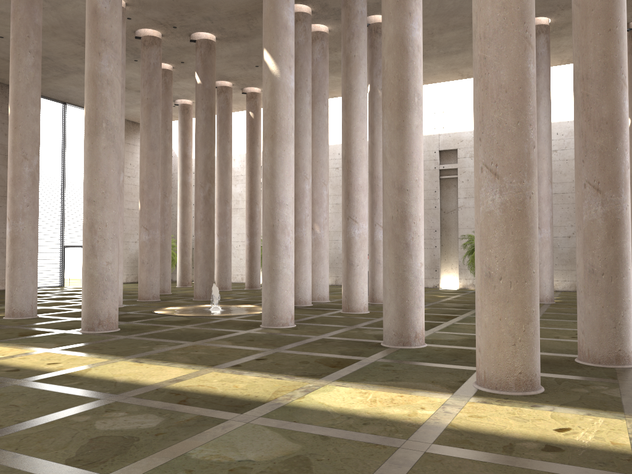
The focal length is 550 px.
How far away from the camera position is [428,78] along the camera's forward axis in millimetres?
27018

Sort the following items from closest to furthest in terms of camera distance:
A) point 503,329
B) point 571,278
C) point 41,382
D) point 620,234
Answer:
point 503,329 → point 41,382 → point 620,234 → point 571,278

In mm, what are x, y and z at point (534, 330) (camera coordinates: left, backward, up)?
(-2754, -6909, -1180)

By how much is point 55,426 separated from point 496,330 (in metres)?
5.16

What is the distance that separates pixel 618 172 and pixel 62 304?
17903 millimetres

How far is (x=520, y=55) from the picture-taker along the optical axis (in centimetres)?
697

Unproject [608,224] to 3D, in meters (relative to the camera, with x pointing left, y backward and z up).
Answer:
(-4.57, -8.55, 0.20)

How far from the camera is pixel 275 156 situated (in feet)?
43.5

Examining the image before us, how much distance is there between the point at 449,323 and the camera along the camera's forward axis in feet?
46.1

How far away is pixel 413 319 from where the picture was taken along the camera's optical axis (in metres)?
10.3

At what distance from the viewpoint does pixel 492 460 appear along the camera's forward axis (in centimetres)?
462

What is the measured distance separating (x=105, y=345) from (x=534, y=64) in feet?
29.1

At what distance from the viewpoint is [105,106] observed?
493 inches

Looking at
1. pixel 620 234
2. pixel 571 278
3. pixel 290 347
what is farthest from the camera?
pixel 571 278

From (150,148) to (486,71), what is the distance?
1648 cm

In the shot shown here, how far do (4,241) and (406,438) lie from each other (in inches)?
1106

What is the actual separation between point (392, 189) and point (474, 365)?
3594mm

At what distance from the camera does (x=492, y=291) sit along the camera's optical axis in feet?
22.9

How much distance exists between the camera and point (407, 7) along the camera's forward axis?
412 inches

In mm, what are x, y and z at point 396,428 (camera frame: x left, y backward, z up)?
(-807, -5483, -1914)

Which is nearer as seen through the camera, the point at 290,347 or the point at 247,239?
the point at 290,347

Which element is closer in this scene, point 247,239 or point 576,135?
point 576,135

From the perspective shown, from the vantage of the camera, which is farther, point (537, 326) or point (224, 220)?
point (224, 220)
